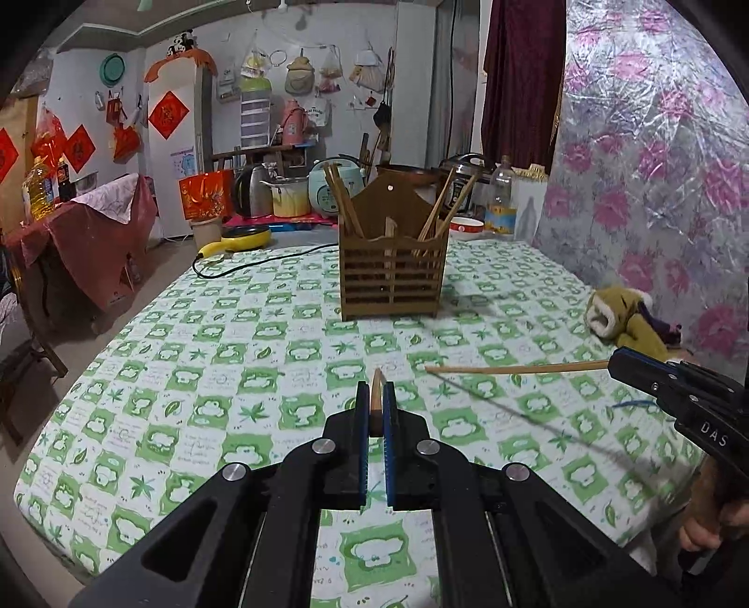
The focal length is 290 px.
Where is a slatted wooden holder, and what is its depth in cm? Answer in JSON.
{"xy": [388, 275], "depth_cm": 38.6}
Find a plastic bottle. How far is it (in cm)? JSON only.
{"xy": [500, 210], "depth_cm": 82.7}
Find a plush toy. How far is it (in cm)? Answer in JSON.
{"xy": [614, 317], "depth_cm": 32.9}
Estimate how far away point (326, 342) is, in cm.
35.2
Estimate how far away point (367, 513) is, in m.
0.167
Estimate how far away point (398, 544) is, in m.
0.146
